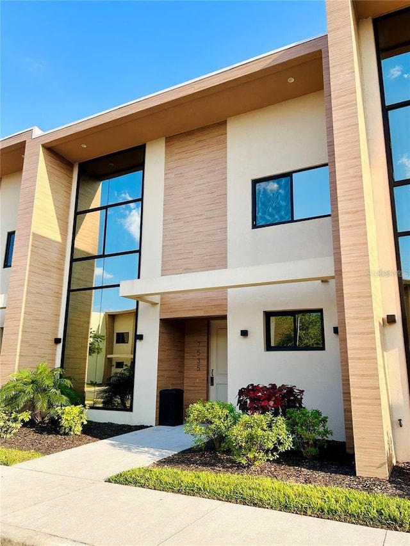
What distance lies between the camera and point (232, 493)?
4.57m

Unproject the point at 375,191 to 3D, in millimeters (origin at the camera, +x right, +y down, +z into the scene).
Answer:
(3127, -1496, 7207)

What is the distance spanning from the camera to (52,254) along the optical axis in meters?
11.6

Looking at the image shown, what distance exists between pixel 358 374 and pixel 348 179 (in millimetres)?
2910

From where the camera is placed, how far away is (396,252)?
6.93 metres

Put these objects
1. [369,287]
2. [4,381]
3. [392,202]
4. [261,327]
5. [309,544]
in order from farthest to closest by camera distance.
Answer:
[4,381]
[261,327]
[392,202]
[369,287]
[309,544]

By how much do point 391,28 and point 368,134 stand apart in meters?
2.23

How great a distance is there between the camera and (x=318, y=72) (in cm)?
851

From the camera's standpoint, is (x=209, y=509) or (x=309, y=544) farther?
(x=209, y=509)

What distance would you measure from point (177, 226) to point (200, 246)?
0.95 meters

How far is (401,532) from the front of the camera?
3.65 meters

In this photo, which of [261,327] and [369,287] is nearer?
[369,287]

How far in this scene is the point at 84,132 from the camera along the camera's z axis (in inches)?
431

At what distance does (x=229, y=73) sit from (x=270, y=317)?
5.65 meters

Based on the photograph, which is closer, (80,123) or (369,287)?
(369,287)

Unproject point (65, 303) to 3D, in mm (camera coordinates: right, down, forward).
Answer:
(-4126, 911, 11609)

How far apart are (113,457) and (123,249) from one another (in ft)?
19.4

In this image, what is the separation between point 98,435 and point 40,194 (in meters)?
6.98

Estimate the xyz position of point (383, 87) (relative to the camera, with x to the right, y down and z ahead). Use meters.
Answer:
(3.47, -3.61, 7.62)

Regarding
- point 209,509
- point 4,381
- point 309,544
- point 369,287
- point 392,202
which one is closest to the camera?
point 309,544

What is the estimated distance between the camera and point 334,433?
7375 millimetres

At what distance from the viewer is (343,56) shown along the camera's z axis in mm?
6594

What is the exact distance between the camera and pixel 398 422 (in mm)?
6348
